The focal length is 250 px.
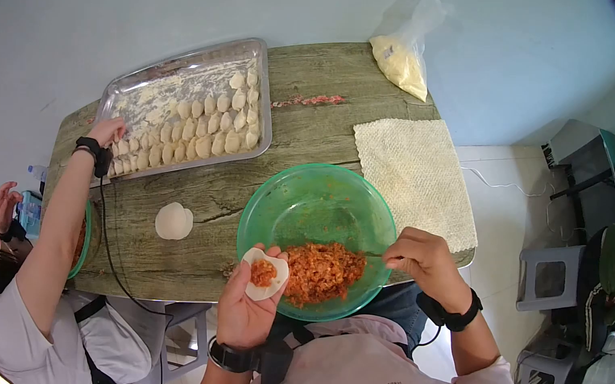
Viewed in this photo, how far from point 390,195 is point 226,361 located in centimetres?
37.7

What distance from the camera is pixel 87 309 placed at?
0.399 metres

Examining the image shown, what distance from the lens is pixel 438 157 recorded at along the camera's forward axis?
468mm

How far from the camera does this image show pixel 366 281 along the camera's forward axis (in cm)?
36.1

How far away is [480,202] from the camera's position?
1532 mm

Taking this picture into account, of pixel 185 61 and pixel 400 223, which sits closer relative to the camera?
pixel 400 223

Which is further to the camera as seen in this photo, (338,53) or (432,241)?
(338,53)

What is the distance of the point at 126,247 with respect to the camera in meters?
0.421

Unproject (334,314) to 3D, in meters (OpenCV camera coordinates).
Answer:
(0.040, 0.173, 0.320)

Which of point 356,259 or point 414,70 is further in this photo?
point 414,70

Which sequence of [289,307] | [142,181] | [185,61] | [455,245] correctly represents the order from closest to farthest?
1. [289,307]
2. [455,245]
3. [142,181]
4. [185,61]

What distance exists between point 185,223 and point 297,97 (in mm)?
351

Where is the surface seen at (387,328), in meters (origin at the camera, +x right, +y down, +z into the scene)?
(0.165, 0.272, 0.425)

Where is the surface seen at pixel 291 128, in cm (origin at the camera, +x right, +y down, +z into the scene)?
(-3.3, -13.1, 49.3)

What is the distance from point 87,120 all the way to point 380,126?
0.839 meters

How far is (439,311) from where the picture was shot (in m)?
0.278

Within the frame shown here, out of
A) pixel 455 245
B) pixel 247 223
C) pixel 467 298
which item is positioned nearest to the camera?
pixel 467 298

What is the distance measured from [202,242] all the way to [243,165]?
17.0 cm

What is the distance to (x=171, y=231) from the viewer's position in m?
0.430

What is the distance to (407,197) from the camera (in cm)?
44.1

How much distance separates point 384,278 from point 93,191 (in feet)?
2.221

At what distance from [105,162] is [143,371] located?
1.828 feet

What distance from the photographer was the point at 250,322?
274 millimetres
